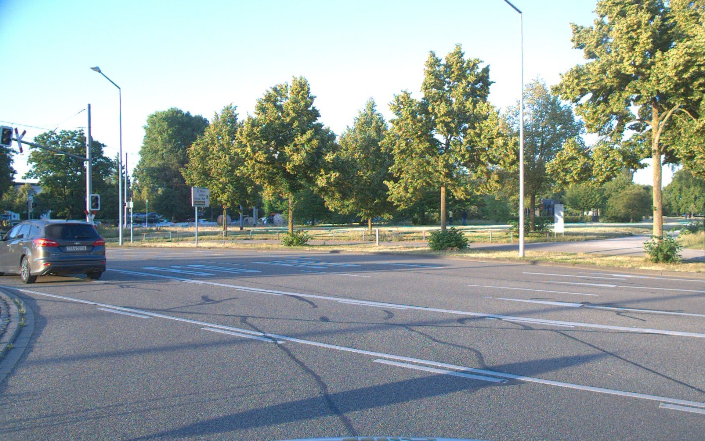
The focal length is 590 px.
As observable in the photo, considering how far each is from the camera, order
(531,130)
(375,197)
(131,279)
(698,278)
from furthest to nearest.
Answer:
(375,197), (531,130), (698,278), (131,279)

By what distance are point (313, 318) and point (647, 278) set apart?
37.3ft

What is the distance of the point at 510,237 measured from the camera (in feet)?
110

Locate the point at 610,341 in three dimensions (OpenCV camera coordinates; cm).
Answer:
(319, 151, 750)

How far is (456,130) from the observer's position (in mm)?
26876

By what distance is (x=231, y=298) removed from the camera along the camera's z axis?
452 inches

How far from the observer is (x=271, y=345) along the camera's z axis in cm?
729

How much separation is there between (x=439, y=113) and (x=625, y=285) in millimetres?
13328

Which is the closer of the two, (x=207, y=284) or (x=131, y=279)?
(x=207, y=284)

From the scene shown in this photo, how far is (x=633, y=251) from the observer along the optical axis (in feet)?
82.8

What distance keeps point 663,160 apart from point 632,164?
157cm

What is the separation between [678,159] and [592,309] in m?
15.7

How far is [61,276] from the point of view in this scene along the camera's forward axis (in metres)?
14.0

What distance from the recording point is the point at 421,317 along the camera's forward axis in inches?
366

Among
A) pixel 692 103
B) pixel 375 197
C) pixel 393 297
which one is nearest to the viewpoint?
pixel 393 297

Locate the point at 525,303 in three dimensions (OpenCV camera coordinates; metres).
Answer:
(3.16, 1.54, 11.15)

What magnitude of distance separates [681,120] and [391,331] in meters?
17.2

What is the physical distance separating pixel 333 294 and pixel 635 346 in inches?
242

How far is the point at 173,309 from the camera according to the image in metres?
9.92

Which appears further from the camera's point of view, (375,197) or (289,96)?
(375,197)

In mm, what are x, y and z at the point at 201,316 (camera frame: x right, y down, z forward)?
(-2434, 1478, 9211)

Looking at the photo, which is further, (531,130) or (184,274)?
(531,130)

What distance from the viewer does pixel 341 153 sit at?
4057 cm
